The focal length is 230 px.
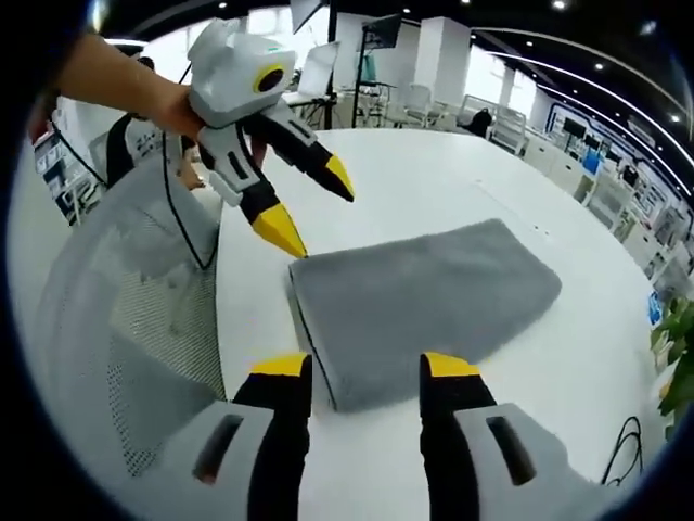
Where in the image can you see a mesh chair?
(118, 316)

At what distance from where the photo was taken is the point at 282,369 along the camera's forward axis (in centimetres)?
8.6

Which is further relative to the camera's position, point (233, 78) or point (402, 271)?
point (402, 271)

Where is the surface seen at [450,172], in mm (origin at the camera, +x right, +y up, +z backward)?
(241, 216, -548)

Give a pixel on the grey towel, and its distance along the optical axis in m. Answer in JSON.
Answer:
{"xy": [424, 304], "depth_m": 0.249}

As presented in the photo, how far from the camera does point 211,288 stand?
0.250 meters

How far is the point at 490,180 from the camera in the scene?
0.550 metres

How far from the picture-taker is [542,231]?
1.295 ft

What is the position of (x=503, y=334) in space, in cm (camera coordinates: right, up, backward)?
(17.0, -9.6, -22.0)

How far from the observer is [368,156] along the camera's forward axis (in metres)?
0.565

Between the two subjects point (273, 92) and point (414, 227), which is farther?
point (414, 227)

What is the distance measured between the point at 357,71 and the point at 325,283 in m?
2.032

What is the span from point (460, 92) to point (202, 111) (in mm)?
4977

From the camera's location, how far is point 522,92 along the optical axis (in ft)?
12.817

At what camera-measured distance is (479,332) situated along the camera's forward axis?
0.224 metres

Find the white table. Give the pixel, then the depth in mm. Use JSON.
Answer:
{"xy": [434, 200], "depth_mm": 423}

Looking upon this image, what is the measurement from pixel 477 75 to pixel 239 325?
241.92 inches

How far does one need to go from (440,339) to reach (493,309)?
0.089 m

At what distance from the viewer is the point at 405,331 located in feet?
0.738

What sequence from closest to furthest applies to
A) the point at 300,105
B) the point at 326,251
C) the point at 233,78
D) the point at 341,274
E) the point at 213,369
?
the point at 233,78 < the point at 213,369 < the point at 341,274 < the point at 326,251 < the point at 300,105
